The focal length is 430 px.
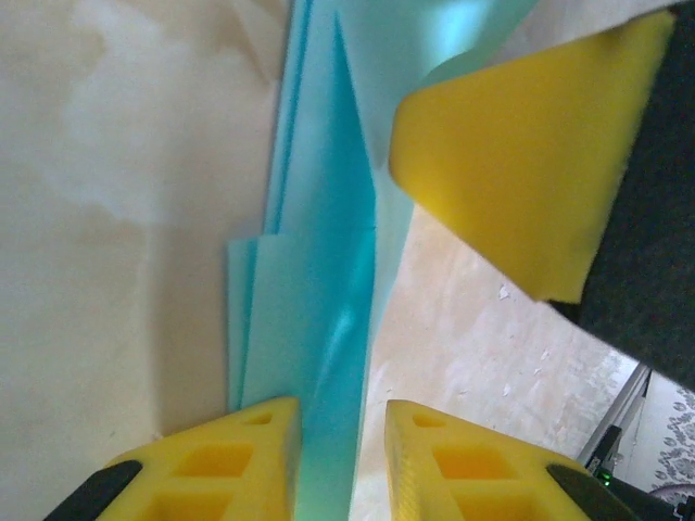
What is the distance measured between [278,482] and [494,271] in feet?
0.391

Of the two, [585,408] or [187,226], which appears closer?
[187,226]

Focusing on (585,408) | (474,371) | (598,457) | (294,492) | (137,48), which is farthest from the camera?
(598,457)

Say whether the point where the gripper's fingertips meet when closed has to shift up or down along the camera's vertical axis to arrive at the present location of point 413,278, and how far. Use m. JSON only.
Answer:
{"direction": "up", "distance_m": 0.030}

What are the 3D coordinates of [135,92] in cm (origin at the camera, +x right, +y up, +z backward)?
(-3.0, 2.5, -6.1)

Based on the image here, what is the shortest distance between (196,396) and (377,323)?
5.0 centimetres

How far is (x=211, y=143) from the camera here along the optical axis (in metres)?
0.071

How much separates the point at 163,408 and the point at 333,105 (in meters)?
0.065

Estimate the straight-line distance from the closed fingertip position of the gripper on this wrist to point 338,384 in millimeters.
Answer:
9

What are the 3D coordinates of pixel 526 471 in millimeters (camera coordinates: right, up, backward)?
(27, -31, -62)

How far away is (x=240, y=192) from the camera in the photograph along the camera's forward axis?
0.077 metres

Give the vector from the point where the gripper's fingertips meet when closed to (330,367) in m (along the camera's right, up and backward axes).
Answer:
(-0.003, 0.010, -0.005)

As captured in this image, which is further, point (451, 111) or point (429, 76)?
point (429, 76)

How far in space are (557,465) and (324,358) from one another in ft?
0.165

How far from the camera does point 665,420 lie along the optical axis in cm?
61.4

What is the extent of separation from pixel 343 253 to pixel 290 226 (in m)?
0.015

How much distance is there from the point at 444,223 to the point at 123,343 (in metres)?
0.054

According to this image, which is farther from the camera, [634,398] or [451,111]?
[634,398]

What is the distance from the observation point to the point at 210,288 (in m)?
0.076

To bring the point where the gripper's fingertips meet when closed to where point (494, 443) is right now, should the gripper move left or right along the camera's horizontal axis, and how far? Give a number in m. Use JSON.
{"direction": "right", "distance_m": 0.025}

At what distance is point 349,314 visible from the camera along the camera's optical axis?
99 mm

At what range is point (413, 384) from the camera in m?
0.134

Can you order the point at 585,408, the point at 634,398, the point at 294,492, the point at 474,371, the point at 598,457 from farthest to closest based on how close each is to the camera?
the point at 634,398, the point at 598,457, the point at 585,408, the point at 474,371, the point at 294,492

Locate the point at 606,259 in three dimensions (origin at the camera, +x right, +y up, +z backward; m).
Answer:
(0.032, 0.001, -0.051)

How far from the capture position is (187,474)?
0.066 metres

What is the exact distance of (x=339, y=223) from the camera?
0.303 ft

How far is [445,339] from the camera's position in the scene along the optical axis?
14.4 cm
